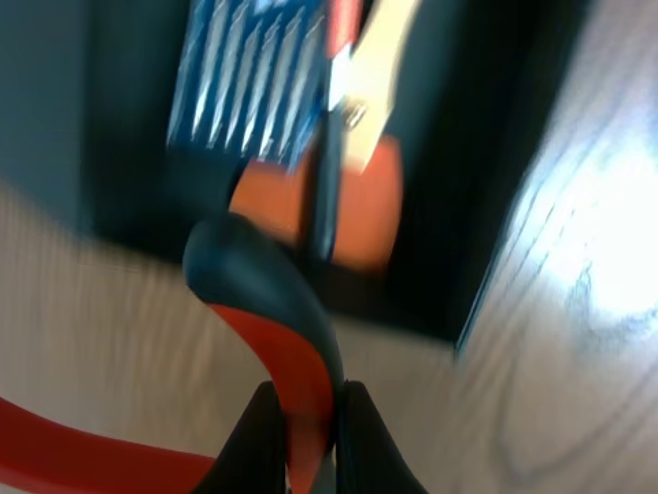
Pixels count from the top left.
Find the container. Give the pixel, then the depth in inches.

column 477, row 179, 9.7 inches

